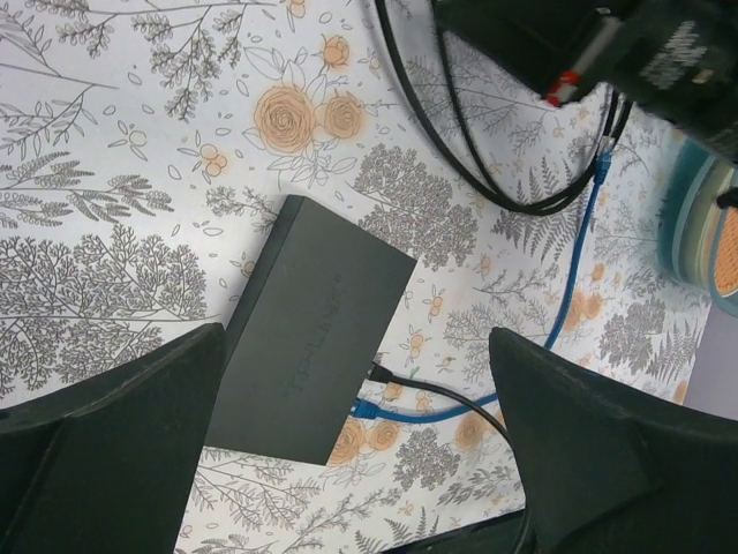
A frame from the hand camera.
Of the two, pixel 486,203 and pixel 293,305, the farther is pixel 486,203.
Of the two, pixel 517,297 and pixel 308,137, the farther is pixel 517,297.
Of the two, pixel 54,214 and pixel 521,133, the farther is pixel 521,133.
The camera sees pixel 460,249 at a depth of 37.7 centimetres.
